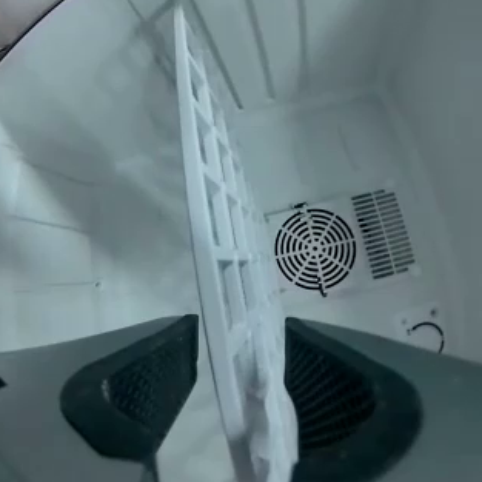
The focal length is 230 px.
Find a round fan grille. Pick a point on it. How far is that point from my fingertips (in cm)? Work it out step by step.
Where the fingertips would meet: pixel (226, 317), depth ≈ 10.7 cm
Round fan grille: pixel (316, 241), depth ≈ 22.6 cm
Ahead = object depth − fingertip depth = 22.6 − 10.7 = 11.9 cm
Right of the fingertips ≈ 8.3 cm
Down from the fingertips ≈ -2.0 cm
Distance = √(ahead² + right² + down²) = √(11.9² + 8.3² + (-2.0)²) = 14.6 cm
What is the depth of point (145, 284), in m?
0.262
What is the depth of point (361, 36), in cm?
17.2
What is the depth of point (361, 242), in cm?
21.9
